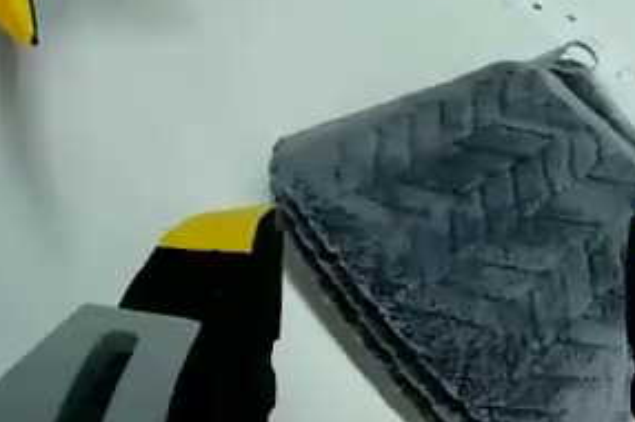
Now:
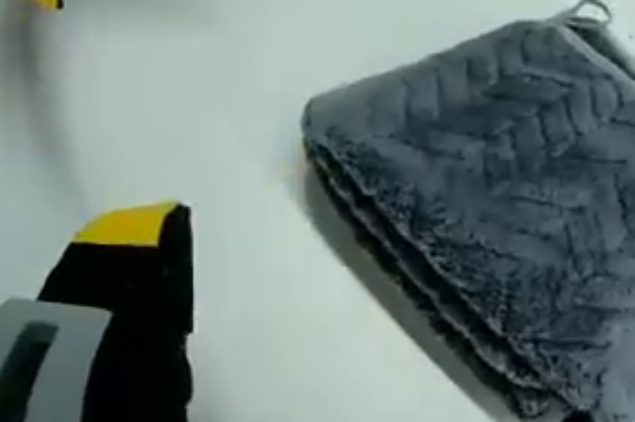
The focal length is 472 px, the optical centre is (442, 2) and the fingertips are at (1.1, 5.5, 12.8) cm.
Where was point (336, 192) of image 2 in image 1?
[301, 240]
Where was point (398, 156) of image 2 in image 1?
[363, 212]
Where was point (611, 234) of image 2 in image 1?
[576, 300]
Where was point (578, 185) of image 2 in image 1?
[546, 249]
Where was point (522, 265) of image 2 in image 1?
[482, 333]
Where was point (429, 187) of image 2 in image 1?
[393, 246]
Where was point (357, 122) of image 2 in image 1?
[325, 172]
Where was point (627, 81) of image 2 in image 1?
[608, 132]
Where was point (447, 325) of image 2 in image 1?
[405, 380]
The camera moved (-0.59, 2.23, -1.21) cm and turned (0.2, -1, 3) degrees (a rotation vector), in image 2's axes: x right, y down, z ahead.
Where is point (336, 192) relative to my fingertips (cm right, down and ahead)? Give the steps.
Same point in image 1: (301, 240)
Lens distortion: too large to triangulate
Depth ~ 19.3 cm
Right of the camera ~ -4.7 cm
Down from the camera ~ 8.4 cm
Offset = (right, down, depth) - fingertips = (-4.7, 8.4, 19.3) - (1.1, 5.5, 12.8) = (-5.8, 2.9, 6.5) cm
Between the fingers? no
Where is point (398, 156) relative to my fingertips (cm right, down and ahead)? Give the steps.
Same point in image 1: (363, 212)
Lens distortion: too large to triangulate
Depth ~ 18.0 cm
Right of the camera ~ -1.8 cm
Down from the camera ~ 6.1 cm
Offset = (right, down, depth) - fingertips = (-1.8, 6.1, 18.0) - (1.1, 5.5, 12.8) = (-2.9, 0.6, 5.2) cm
Between the fingers? no
